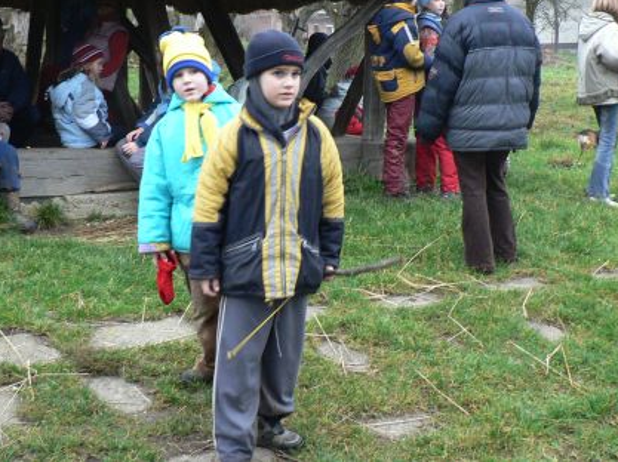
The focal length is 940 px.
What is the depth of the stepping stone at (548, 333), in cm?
483.2
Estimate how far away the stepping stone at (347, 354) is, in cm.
438.7
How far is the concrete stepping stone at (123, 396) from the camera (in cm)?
389.8
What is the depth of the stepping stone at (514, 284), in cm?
560.5
